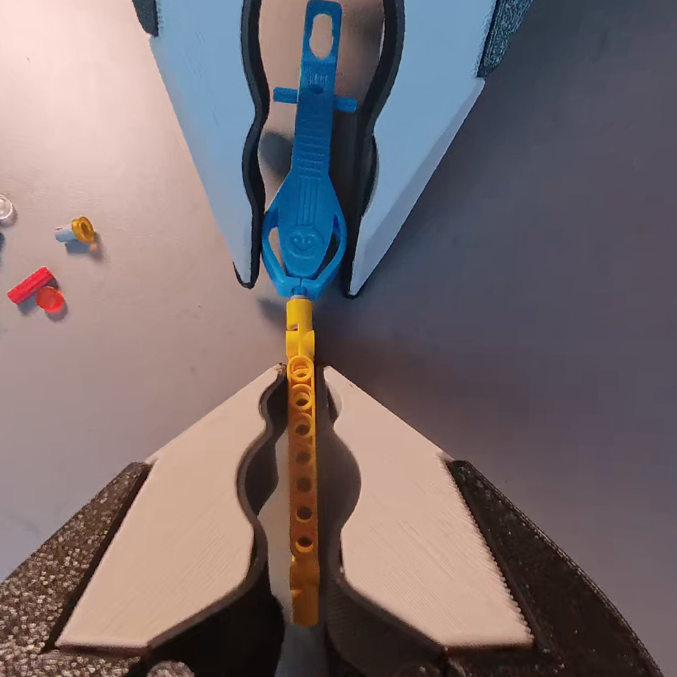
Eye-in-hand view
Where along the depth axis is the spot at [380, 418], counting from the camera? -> 10.9cm or so.
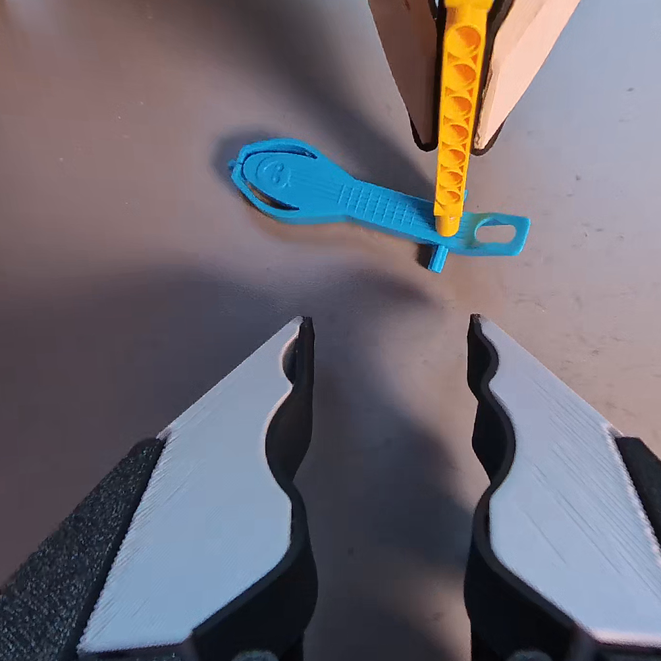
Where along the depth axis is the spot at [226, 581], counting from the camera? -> 6.8cm or so.
